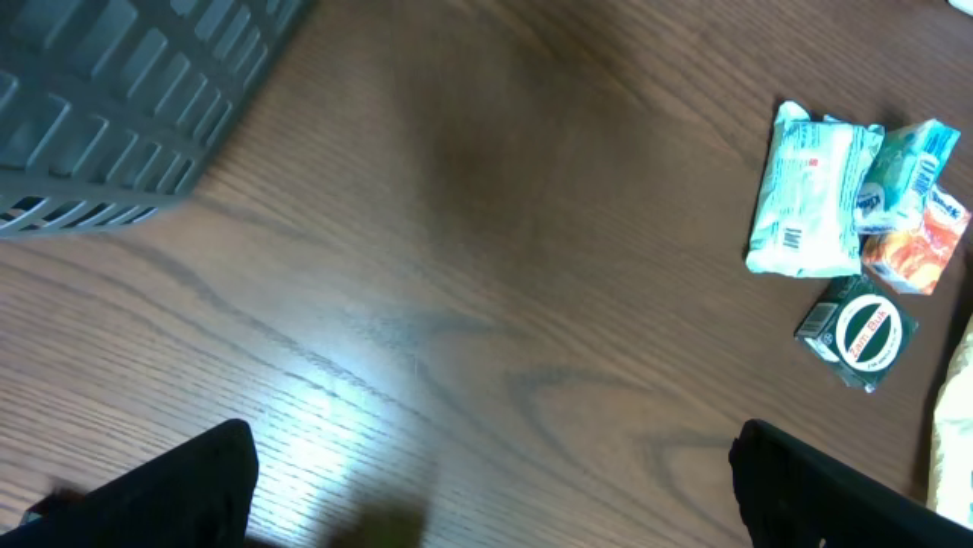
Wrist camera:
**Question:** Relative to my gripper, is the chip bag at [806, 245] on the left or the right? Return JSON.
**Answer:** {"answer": "right"}

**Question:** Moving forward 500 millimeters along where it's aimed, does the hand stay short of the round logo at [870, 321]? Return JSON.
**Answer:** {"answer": false}

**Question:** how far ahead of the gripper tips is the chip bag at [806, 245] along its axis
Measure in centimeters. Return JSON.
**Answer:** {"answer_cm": 24.8}

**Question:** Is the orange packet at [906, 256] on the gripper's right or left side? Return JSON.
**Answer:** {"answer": "right"}

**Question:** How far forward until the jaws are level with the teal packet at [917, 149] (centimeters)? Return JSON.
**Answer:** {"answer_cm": 26.4}

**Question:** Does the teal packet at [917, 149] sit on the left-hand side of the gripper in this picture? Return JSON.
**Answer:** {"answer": false}

